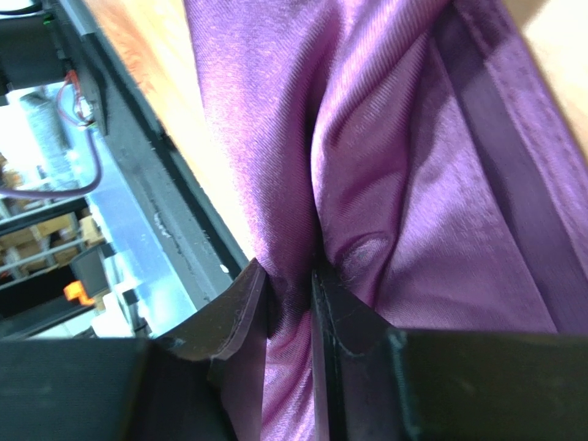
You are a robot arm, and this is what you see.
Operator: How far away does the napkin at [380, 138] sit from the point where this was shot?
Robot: Its depth is about 10 centimetres.
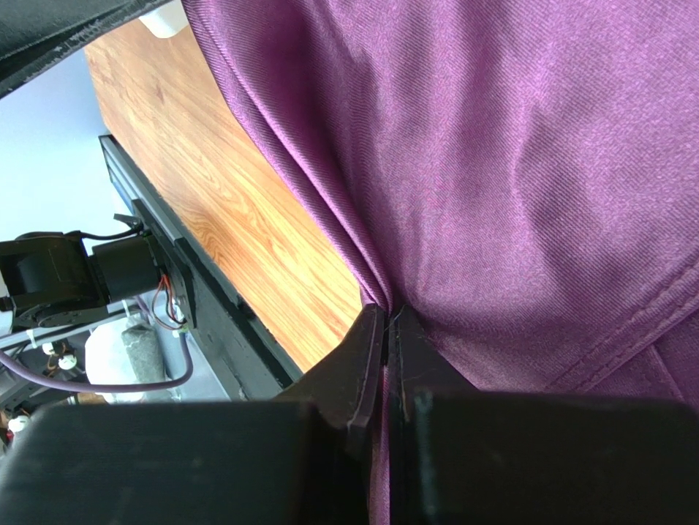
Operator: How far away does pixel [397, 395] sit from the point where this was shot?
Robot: Its depth is about 8 centimetres.
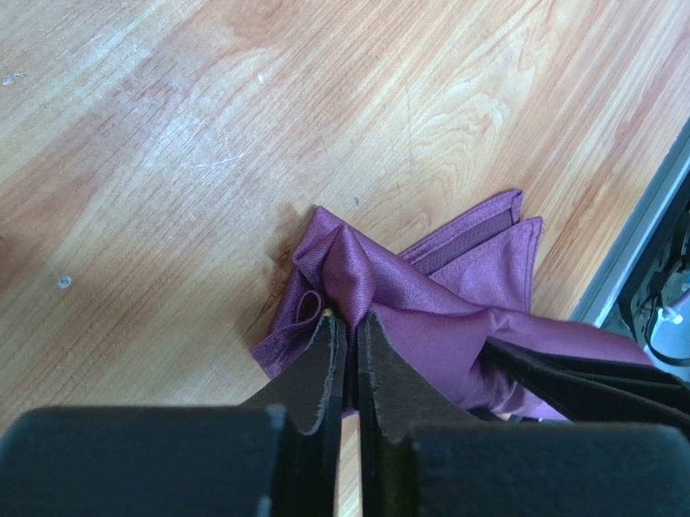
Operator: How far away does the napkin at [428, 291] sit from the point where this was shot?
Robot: Its depth is about 18 centimetres.
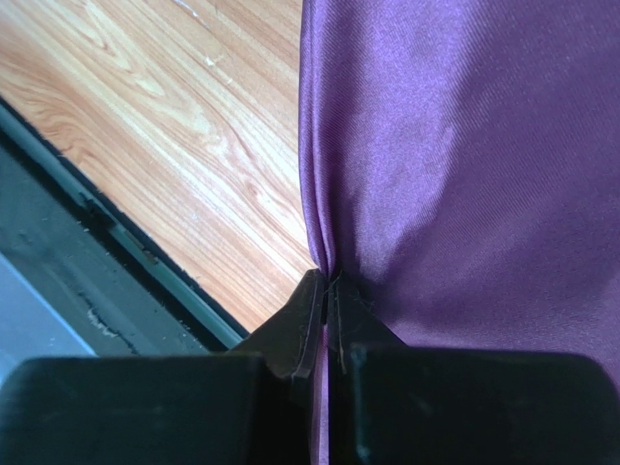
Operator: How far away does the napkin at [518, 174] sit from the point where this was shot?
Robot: Its depth is about 10 centimetres.
